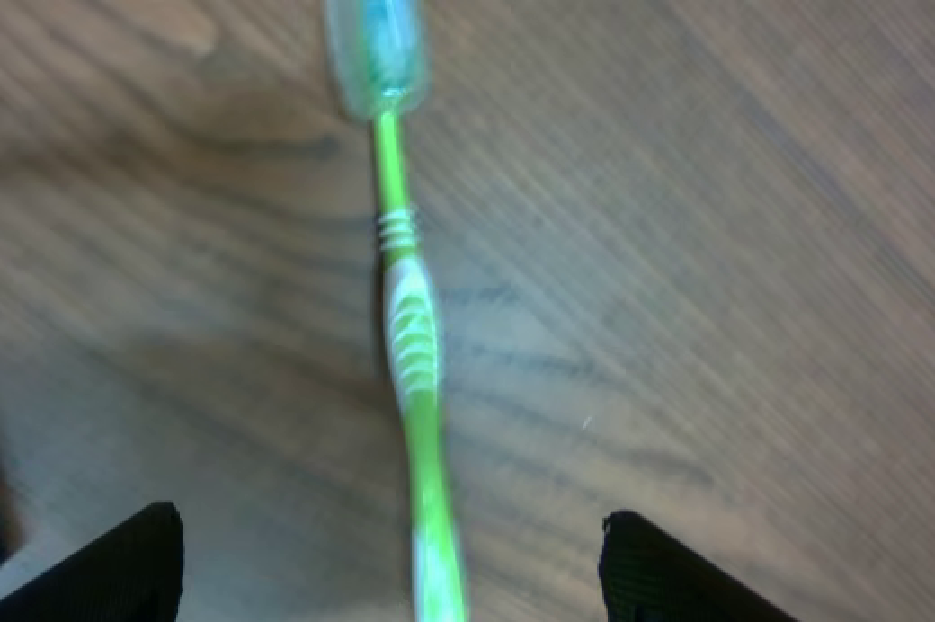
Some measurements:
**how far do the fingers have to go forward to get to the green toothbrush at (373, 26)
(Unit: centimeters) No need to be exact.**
8

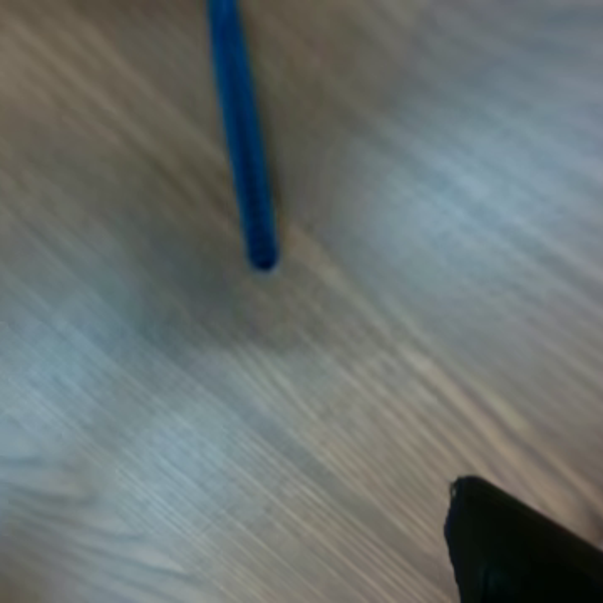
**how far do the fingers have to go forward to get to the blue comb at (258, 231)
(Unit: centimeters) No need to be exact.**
13

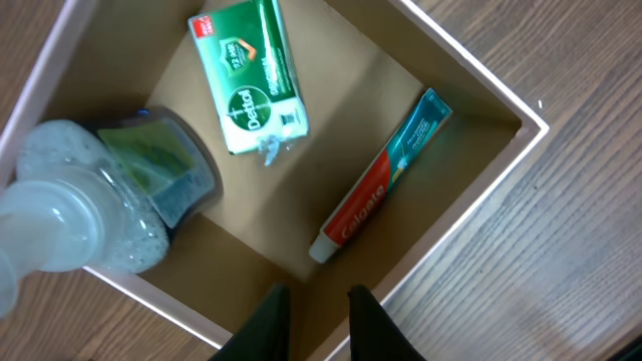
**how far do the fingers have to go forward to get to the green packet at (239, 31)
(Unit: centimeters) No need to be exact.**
14

